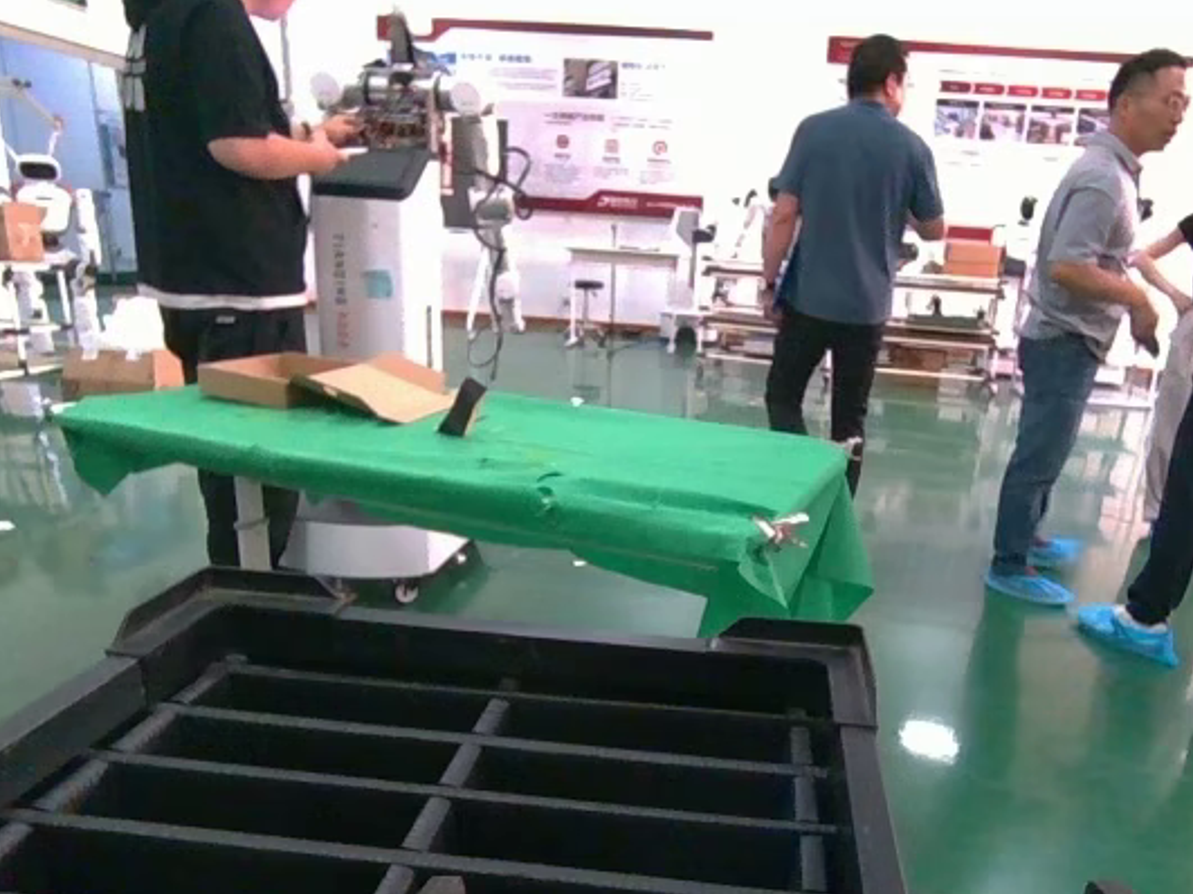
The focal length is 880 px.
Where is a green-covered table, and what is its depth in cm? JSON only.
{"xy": [499, 477], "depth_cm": 119.4}
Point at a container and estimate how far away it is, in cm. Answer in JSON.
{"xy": [542, 764], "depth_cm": 33.8}
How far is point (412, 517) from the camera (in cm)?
127.7
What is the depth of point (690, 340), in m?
7.118
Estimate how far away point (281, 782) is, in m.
0.316
